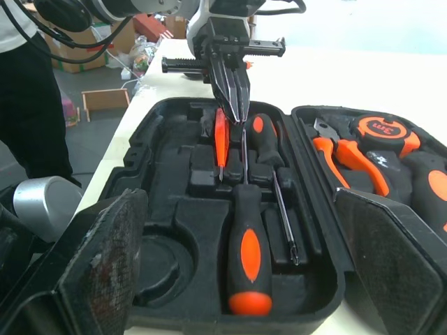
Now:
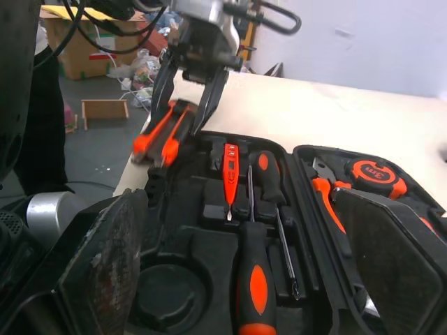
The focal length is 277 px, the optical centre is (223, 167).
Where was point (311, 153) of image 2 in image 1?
[312, 114]
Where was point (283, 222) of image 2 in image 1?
[280, 184]
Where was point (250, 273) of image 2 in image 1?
[241, 238]
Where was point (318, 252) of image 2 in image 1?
[319, 212]
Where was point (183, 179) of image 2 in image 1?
[171, 148]
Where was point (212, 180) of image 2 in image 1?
[201, 145]
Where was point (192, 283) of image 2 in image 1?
[176, 252]
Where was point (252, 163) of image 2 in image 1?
[246, 127]
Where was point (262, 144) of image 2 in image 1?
[258, 108]
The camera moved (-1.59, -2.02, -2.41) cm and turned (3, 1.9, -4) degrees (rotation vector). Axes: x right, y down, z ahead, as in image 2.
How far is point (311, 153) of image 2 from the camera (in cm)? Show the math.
In image 1: (312, 114)
Lens distortion: small
With the camera's turn undone = (312, 114) rotated by (-3, -1.9, 4) degrees = (304, 135)
Shift in y = 135 - 153 = -18 px
Pixels from centre = 135 - 167 = -32 px
Depth = (focal length * move down - pixels from centre * move ahead) / shift = (277 * (-2.02) - (-32) * (-2.41)) / (-18) = (-559.54 - 77.12) / (-18) = -636.66 / (-18) = 35.4 cm
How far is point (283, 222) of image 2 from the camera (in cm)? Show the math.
In image 1: (280, 184)
Lens distortion: small
With the camera's turn undone = (280, 184) rotated by (-3, -1.9, 4) degrees = (269, 202)
Shift in y = 202 - 222 = -20 px
Pixels from centre = 202 - 167 = 35 px
Depth = (focal length * move down - pixels from centre * move ahead) / shift = (277 * (-2.02) - 35 * (-2.41)) / (-20) = (-559.54 - (-84.35)) / (-20) = -475.19 / (-20) = 23.8 cm
